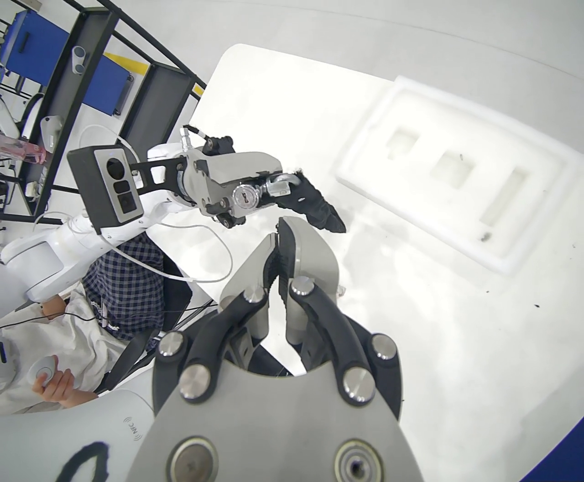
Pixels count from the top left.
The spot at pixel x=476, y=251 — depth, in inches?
12.3 in
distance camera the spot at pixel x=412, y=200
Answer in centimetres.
35.6 cm
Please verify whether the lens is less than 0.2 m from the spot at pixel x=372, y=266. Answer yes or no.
No
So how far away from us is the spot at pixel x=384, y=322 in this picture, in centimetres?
39.1 cm
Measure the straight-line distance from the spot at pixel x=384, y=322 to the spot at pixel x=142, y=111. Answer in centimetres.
136.5 cm
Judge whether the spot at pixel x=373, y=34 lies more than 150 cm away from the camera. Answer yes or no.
No
